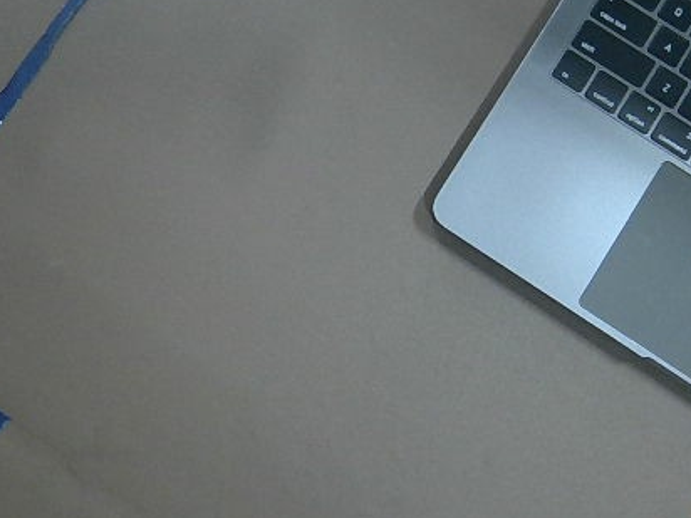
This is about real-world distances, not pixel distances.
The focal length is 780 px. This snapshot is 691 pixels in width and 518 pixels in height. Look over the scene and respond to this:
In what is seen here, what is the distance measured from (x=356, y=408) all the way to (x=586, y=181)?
159mm

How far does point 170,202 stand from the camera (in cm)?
37.4

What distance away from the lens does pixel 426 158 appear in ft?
1.283

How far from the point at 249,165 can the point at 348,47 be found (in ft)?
0.255

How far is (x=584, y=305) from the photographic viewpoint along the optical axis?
39.4cm

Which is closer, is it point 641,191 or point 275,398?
point 275,398

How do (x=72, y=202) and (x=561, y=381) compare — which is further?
(x=561, y=381)

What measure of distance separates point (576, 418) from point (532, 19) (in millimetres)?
200

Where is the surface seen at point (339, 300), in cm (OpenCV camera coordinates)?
(-0.3, 2.0, 38.2)

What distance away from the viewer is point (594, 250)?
15.57 inches

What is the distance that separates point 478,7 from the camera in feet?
1.308

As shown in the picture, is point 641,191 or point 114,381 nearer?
point 114,381

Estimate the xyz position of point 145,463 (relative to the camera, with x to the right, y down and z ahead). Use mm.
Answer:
(-95, 97, 366)

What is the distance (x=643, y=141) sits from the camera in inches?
15.78

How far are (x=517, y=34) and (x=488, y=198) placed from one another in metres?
0.087

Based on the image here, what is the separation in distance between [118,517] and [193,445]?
1.88 inches

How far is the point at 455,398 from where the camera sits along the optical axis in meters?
0.386

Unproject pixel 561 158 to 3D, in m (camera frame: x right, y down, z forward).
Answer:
(0.106, -0.050, 0.396)

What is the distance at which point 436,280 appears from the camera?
38.8cm

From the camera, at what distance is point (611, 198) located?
398 mm

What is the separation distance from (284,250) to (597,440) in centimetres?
17.7
